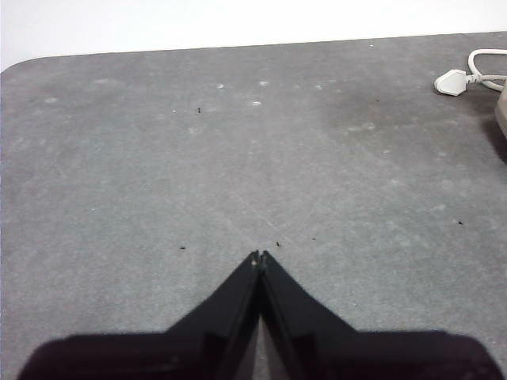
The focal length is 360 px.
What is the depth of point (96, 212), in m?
0.307
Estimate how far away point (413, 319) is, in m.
0.220
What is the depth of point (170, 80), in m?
0.554
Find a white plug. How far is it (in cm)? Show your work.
Pixel: (451, 83)
Edges: (438, 78), (466, 85)
Apparent size = √((466 - 438)² + (85 - 78)²) = 29 px
Physical size ≈ 3.8 cm
Depth = focal length × physical size / apparent size = 360 × 3.8 / 29 = 47.2 cm
